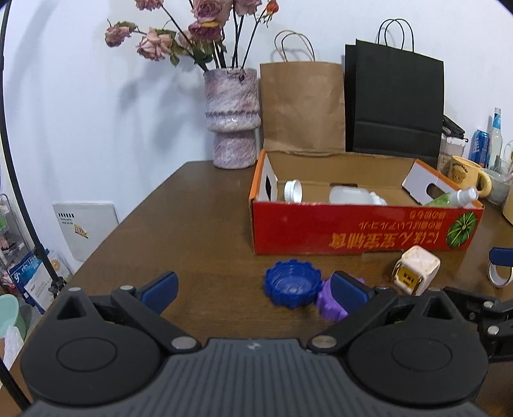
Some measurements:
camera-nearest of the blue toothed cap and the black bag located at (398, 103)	blue toothed cap
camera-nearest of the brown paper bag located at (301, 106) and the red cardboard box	red cardboard box
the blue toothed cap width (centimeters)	5.4
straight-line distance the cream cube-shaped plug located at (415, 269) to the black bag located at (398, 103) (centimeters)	44.2
